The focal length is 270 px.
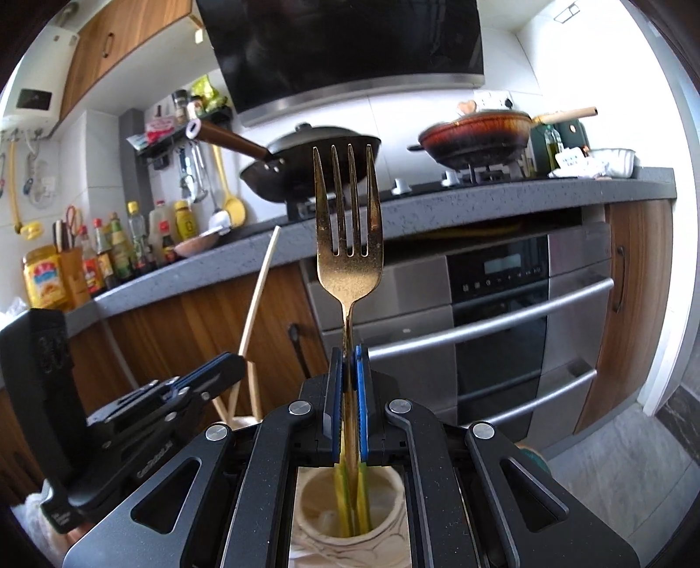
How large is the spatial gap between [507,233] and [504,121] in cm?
29.7

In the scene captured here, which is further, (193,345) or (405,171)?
(405,171)

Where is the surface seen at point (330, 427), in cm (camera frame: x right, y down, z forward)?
(-0.6, 4.2, 7.3)

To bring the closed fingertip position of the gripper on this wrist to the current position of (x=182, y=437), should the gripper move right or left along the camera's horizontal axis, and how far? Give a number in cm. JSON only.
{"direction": "left", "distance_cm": 8.1}

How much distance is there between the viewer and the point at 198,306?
386 mm

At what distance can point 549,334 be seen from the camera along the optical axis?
0.40 m

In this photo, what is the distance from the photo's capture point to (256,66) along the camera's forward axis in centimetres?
60.4

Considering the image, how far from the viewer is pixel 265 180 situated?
524 millimetres

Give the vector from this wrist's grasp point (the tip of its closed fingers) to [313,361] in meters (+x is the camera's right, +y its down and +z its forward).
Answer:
(-0.058, 0.077, 0.278)

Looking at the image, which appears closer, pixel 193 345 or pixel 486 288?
pixel 486 288

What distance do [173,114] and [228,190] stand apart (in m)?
0.45

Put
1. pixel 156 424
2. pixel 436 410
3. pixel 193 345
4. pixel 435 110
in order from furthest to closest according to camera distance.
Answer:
1. pixel 435 110
2. pixel 436 410
3. pixel 193 345
4. pixel 156 424

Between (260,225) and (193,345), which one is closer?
(193,345)

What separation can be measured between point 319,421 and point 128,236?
3.646ft

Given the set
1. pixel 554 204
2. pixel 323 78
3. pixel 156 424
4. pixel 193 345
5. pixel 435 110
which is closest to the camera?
pixel 156 424

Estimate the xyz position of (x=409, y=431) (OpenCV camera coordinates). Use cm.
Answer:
(1.7, 4.1, 6.8)

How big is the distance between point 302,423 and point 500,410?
54.4cm

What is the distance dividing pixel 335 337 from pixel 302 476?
9.42 inches

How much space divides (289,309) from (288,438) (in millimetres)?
328

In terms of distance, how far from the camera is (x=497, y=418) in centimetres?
40.4

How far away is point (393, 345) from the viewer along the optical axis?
360 millimetres

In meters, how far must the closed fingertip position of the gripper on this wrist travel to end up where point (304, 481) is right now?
0.12

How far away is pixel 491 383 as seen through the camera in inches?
16.98

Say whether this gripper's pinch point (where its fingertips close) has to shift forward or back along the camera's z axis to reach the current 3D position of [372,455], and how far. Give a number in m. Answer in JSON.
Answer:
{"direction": "back", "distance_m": 0.063}

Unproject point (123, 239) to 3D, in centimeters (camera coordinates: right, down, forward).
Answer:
(-79.7, -17.4, 68.5)

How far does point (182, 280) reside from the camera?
1.133 feet

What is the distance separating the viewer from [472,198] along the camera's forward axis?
0.31 m
